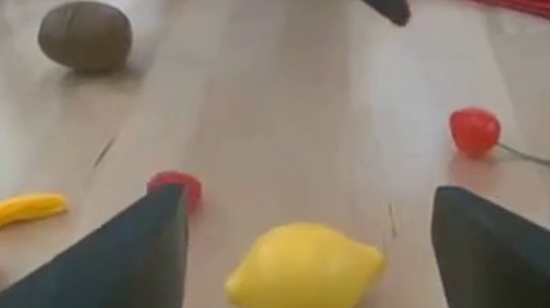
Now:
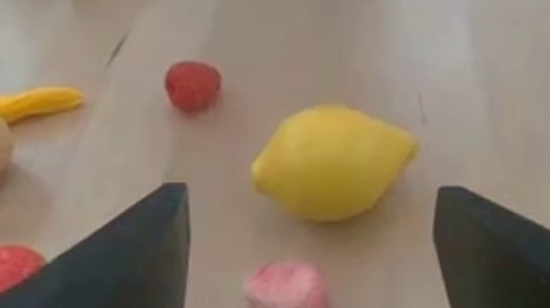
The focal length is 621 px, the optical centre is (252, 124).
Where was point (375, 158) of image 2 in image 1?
[345, 275]
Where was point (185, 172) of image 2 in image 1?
hidden
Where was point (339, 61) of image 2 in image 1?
[314, 171]
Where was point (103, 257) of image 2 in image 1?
on the gripper
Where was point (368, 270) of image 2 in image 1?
out of view
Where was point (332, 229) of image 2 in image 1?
out of view
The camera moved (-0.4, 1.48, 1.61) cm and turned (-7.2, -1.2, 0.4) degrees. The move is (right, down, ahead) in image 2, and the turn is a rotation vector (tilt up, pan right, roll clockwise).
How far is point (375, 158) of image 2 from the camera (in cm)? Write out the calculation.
Match in image 1: (345, 275)
Lens distortion: small
Without the rotation = (345, 275) rotated by (7.2, 1.2, -0.4) degrees = (357, 194)
Disparity in y = 194 - 158 = 36 px
Pixels from centre = 194 - 124 = 70 px
Depth = (focal length * move down - pixels from centre * move ahead) / disparity = (621 * 1.48 - 70 * 1.61) / 36 = (919.08 - 112.7) / 36 = 806.38 / 36 = 22.4 cm
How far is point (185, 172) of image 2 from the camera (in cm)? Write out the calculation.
Match in image 1: hidden, so can't triangulate
Estimated depth ~ 27.5 cm
